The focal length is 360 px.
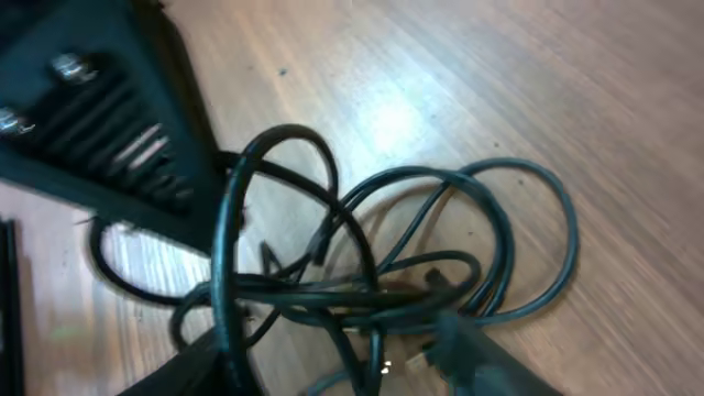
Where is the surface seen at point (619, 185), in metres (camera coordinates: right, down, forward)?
(0.180, -0.008, 0.234)

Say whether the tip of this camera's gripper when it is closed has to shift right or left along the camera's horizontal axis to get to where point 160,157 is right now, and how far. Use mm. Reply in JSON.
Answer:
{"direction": "left", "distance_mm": 55}

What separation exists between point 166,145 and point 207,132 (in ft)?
0.044

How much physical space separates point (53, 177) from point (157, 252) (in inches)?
10.70

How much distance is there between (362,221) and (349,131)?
0.084m

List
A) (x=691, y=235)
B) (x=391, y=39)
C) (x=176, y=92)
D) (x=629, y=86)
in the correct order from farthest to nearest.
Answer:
(x=391, y=39) > (x=629, y=86) > (x=691, y=235) > (x=176, y=92)

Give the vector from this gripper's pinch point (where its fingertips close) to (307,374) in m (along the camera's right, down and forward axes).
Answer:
(-0.030, 0.095, 0.164)

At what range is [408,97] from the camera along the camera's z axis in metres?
0.307

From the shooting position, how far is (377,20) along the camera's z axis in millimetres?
346

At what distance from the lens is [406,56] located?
12.66 inches

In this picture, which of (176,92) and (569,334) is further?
(569,334)

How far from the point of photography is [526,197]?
9.85 inches

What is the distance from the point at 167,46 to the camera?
104 mm

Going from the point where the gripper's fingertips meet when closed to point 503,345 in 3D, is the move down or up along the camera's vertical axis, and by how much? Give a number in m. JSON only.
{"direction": "down", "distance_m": 0.060}

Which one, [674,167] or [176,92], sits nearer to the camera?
[176,92]

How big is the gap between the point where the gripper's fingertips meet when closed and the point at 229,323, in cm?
3.1

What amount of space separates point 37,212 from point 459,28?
0.506 meters

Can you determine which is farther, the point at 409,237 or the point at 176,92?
the point at 409,237

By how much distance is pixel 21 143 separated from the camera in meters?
0.094

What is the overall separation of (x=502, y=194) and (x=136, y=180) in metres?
0.230

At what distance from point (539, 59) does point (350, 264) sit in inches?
8.64

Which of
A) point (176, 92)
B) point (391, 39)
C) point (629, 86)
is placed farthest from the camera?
point (391, 39)

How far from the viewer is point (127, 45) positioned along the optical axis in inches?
3.57

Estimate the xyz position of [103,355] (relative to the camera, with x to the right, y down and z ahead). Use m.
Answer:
(-0.223, 0.145, 0.322)

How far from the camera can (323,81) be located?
34.3 cm

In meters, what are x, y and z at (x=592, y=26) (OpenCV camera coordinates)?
(0.190, -0.133, 0.275)

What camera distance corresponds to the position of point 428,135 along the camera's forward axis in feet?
0.950
